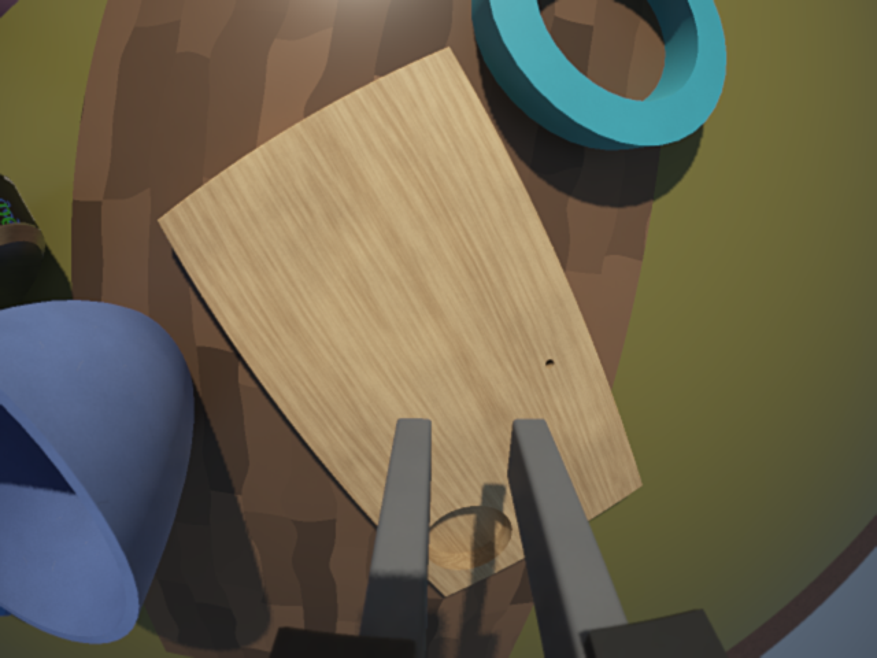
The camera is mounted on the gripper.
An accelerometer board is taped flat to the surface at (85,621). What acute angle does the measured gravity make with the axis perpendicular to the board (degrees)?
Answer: around 90°
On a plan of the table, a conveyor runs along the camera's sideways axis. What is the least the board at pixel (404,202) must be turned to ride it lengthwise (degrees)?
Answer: around 61°
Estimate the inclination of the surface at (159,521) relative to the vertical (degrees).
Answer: around 2°
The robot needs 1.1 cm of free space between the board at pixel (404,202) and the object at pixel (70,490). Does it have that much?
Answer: yes
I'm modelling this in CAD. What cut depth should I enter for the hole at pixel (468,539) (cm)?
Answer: around 1.2 cm
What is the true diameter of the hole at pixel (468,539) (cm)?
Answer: around 4.3 cm
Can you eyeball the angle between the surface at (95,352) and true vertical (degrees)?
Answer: around 5°
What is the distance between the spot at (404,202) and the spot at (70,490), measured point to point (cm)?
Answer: around 18.0 cm
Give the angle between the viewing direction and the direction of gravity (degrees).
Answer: around 19°
